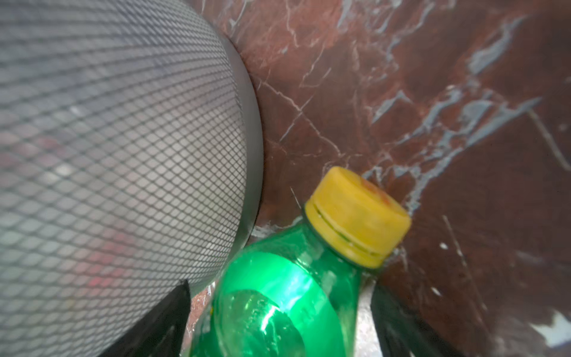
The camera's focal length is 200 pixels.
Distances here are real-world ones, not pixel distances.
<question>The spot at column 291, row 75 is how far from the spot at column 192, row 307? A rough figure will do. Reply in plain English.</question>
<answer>That's roughly 20 centimetres.</answer>
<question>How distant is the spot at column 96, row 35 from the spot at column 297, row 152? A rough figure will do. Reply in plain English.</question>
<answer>Close to 9 centimetres.</answer>
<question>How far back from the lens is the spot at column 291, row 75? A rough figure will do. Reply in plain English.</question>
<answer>Maybe 11 centimetres.</answer>
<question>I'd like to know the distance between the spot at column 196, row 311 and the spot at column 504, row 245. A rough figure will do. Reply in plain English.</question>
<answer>Roughly 21 centimetres in a straight line.</answer>
